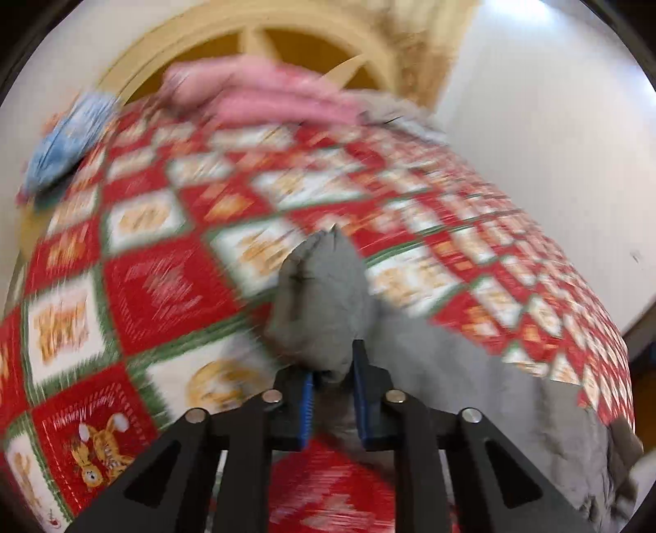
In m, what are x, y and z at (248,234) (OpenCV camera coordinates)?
(-0.074, -0.043, 0.218)

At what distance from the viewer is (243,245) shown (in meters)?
0.21

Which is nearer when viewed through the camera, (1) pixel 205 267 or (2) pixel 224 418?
(2) pixel 224 418

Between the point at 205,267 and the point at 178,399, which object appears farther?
the point at 205,267

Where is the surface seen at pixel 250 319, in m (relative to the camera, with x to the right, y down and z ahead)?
(-0.052, 0.025, 0.160)

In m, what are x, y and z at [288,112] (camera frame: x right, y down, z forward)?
(-0.097, -0.393, 0.486)

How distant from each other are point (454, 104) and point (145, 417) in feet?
7.89

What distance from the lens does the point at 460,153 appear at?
69.71 inches

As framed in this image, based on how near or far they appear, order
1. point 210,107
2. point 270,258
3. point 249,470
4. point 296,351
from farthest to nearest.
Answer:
point 210,107 > point 270,258 > point 296,351 > point 249,470

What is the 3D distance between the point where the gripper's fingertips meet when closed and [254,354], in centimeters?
4.8

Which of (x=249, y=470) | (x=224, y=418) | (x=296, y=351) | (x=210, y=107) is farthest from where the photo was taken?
(x=210, y=107)

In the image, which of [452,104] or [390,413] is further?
[452,104]

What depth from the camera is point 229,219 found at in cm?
22.4

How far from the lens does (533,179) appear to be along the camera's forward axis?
136.1cm

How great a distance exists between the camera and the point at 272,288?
18.5 cm

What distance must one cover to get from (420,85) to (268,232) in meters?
1.66

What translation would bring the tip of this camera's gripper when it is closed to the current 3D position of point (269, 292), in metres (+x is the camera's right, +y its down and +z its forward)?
(-0.044, -0.027, 0.051)

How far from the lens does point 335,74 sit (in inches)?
35.81

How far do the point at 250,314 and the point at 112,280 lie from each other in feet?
0.38

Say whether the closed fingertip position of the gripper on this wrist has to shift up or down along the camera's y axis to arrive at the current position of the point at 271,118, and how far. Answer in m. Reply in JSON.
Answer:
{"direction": "up", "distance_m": 0.398}

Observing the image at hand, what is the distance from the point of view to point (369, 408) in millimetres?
73

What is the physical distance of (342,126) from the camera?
25.83 inches

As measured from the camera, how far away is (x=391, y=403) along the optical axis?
2.82 inches

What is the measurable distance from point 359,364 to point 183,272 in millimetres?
145

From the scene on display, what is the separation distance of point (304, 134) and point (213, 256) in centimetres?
45.2

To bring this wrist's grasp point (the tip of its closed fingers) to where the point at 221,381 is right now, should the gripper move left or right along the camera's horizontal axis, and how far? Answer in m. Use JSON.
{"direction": "left", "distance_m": 0.060}

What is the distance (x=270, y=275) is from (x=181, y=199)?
0.465 feet
